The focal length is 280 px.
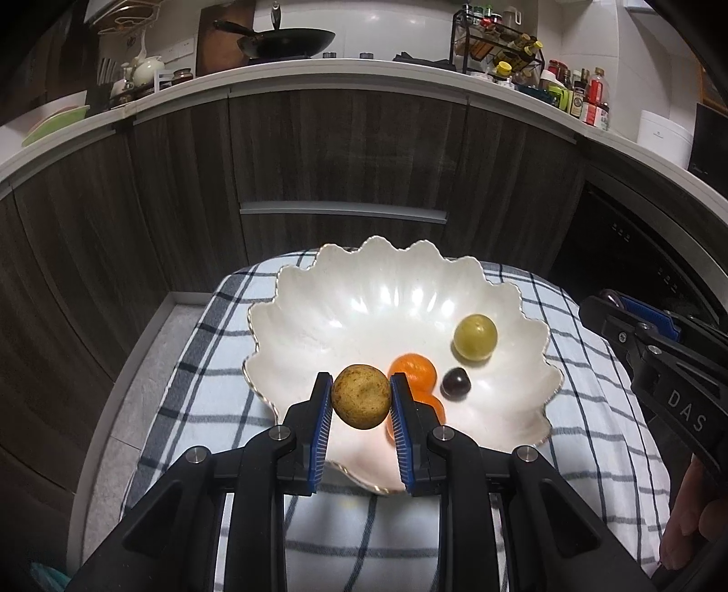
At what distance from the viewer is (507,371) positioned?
255 millimetres

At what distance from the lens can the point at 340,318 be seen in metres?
0.31

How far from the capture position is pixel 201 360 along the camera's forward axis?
256mm

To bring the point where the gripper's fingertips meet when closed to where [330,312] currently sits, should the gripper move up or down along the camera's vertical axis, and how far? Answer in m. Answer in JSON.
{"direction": "up", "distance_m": 0.034}

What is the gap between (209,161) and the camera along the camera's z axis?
59.7cm

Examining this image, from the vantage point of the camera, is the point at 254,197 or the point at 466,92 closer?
the point at 466,92

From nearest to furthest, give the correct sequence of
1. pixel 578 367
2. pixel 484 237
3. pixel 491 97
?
1. pixel 578 367
2. pixel 491 97
3. pixel 484 237

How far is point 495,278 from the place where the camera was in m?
0.40

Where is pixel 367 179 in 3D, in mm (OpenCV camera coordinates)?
(18, -335, 654)

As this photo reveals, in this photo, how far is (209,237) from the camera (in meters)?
0.76

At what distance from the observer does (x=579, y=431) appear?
21.2cm

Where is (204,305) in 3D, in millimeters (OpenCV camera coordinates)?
(-614, -21, 978)

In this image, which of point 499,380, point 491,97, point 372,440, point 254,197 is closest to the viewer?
point 372,440

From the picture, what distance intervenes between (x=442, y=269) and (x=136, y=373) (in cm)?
100.5

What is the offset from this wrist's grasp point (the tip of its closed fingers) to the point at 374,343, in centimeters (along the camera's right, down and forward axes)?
(1.6, -0.1, 16.5)

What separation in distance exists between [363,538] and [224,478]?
0.16 m

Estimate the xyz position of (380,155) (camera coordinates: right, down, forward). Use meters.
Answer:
(0.050, -0.380, 0.610)

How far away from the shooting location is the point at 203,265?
0.84 meters

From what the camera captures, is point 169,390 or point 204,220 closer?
point 169,390

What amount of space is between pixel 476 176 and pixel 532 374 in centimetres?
59.2

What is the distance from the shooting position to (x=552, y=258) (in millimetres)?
740

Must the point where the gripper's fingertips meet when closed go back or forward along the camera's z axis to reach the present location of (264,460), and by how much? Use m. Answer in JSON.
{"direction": "back", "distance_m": 0.069}

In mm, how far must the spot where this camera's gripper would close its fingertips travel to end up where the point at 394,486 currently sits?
70

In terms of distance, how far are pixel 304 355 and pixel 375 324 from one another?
0.09 m

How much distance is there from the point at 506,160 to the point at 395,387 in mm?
740

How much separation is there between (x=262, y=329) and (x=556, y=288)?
0.46m
